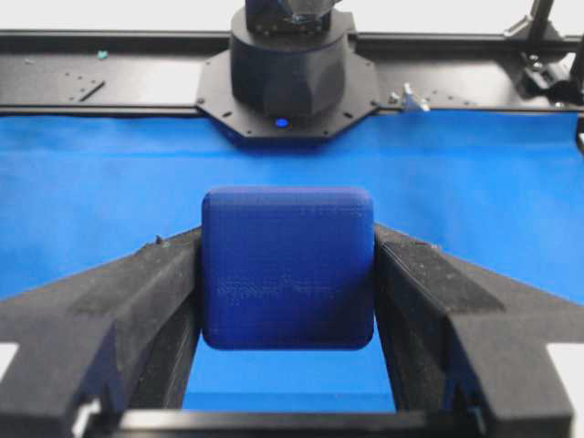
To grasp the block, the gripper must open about 4.2 cm.
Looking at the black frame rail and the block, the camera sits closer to the block.
